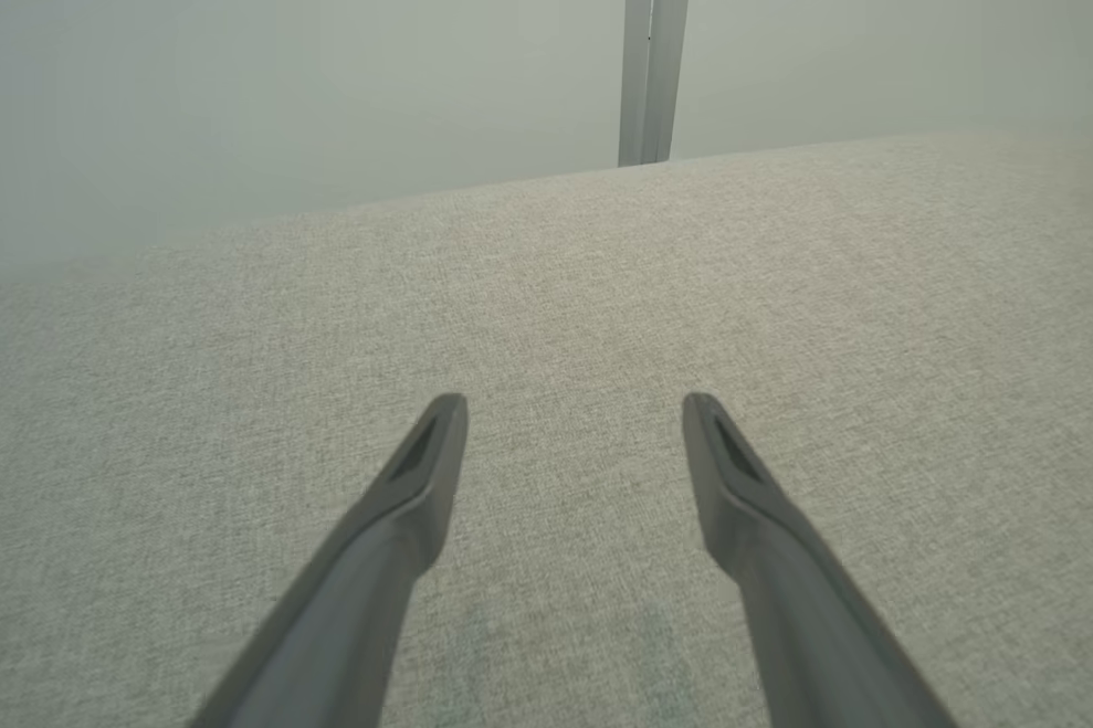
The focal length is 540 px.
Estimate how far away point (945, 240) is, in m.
0.275
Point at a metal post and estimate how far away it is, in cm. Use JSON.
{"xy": [651, 76], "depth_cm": 62.4}
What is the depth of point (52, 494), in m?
0.172
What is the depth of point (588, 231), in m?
0.288
